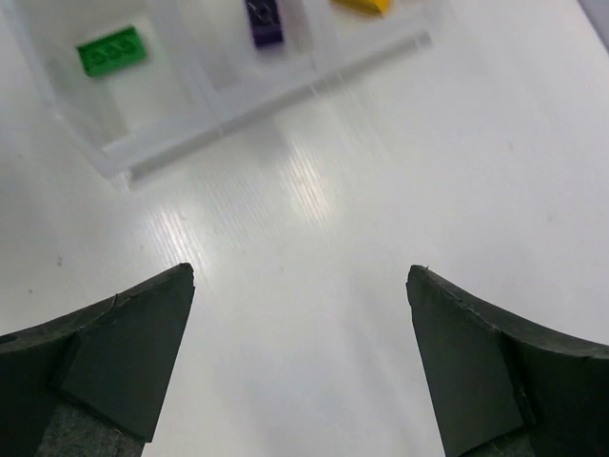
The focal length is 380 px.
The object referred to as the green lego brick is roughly 0.064 meters long.
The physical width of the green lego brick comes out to 0.037 meters.
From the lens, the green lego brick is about 0.377 meters away.
